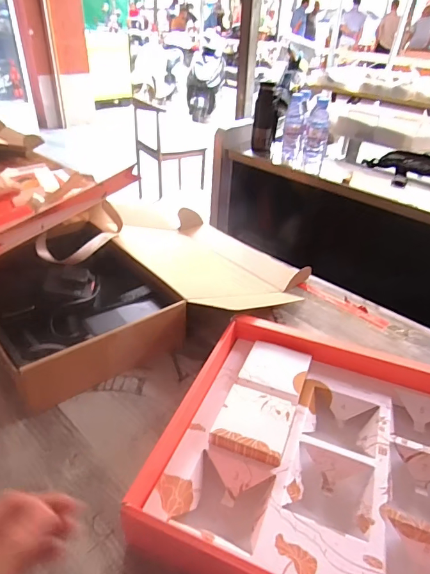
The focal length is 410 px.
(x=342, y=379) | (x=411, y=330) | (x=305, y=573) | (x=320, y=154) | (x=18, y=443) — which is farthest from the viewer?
(x=320, y=154)

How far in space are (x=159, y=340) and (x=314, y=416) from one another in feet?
0.826

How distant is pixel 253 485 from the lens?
1.484 feet

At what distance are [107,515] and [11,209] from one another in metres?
0.907

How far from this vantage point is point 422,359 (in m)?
0.684

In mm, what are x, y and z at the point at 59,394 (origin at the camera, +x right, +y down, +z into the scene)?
(-212, 147, 553)

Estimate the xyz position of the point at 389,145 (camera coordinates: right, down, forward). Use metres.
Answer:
(0.599, -0.485, 1.394)

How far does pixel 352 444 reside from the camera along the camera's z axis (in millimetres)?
517

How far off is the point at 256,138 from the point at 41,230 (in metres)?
0.859

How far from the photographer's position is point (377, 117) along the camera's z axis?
4.544ft

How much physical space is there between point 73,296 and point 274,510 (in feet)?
1.475

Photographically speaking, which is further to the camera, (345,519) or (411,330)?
(411,330)

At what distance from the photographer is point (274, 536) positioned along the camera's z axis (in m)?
0.394

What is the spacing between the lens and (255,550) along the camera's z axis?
384 millimetres

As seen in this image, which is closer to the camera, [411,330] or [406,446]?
[406,446]

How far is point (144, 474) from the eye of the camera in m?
0.426

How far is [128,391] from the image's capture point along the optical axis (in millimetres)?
596

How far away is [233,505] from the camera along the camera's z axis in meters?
0.445

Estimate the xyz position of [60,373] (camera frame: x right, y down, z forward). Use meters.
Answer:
(-0.204, 0.114, 0.535)

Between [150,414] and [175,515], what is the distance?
0.539 ft

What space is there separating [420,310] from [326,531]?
121.0 cm

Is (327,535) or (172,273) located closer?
(327,535)

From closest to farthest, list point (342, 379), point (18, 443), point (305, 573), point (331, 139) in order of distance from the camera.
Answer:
1. point (305, 573)
2. point (18, 443)
3. point (342, 379)
4. point (331, 139)
